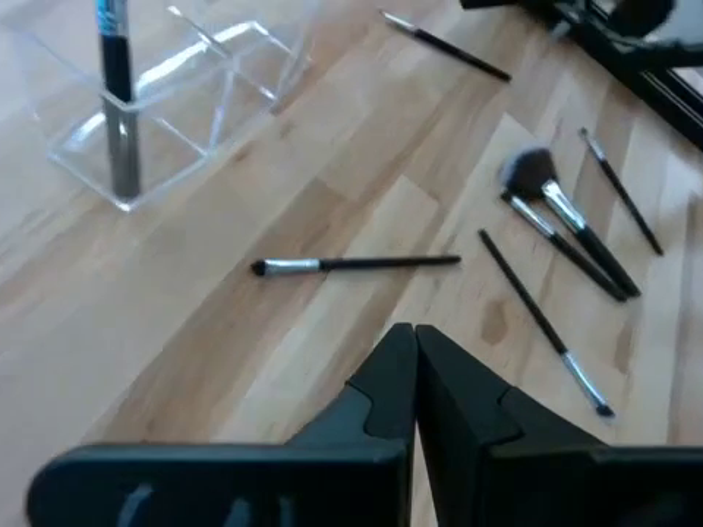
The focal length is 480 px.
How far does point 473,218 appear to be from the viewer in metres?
0.342

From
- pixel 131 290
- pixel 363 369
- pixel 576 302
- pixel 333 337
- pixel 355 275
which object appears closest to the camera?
pixel 363 369

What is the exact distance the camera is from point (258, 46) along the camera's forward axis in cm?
33.5

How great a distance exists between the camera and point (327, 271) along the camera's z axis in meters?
0.278

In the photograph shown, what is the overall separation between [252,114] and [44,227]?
0.136m

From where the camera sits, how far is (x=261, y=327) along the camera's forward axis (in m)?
0.249

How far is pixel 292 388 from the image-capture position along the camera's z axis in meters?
0.241

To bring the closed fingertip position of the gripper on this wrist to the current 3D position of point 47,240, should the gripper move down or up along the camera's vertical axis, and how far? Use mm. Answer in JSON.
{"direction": "up", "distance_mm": 31}

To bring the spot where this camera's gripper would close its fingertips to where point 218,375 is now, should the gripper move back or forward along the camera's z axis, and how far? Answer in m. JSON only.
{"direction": "forward", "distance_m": 0.121}

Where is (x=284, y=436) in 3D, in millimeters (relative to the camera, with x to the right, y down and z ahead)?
(-32, 84, 229)

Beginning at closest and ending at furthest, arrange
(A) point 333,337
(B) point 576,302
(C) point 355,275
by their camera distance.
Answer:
1. (A) point 333,337
2. (C) point 355,275
3. (B) point 576,302

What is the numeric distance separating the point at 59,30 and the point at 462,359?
0.309 meters

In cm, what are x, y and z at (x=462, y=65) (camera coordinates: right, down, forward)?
(10.0, -17.8, 42.1)

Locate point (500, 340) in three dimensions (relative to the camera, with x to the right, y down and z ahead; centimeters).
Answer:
(9.7, 5.0, 30.4)

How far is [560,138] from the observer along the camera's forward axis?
43.3 centimetres

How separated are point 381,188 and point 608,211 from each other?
22.9 cm

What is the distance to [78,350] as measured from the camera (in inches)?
8.37

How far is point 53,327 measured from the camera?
0.213 metres

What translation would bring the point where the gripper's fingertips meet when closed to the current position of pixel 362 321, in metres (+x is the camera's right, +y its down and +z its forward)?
(-0.009, 0.013, 0.163)

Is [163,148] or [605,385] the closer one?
[163,148]

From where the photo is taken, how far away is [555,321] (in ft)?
1.085

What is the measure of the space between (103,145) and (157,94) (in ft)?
0.144

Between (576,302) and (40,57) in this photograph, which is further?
(576,302)

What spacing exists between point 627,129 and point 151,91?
0.464m

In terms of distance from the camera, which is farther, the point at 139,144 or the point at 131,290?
the point at 139,144

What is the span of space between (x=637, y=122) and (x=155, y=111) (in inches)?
19.31

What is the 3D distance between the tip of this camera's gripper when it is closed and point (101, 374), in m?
0.165
